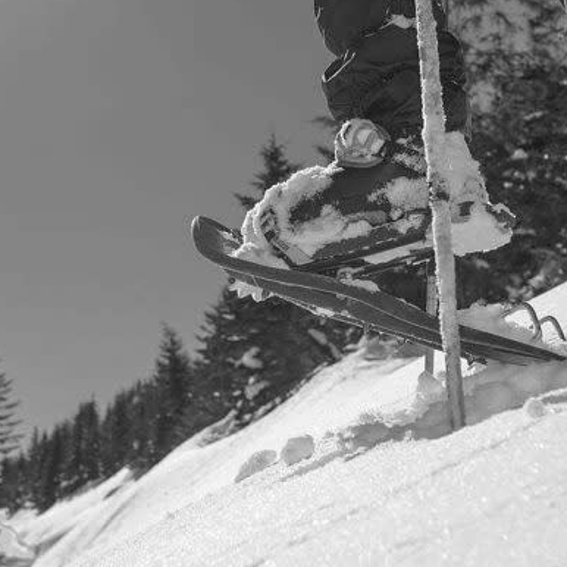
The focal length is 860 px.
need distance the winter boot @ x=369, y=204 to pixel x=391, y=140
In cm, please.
Roughly 8.4cm in a straight line.
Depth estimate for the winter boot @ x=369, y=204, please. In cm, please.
Estimated at 103.1cm.
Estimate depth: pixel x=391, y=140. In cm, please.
104.2cm or so.
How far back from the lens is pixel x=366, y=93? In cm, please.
Maybe 106.7cm.
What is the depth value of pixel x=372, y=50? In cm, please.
Close to 105.1cm.
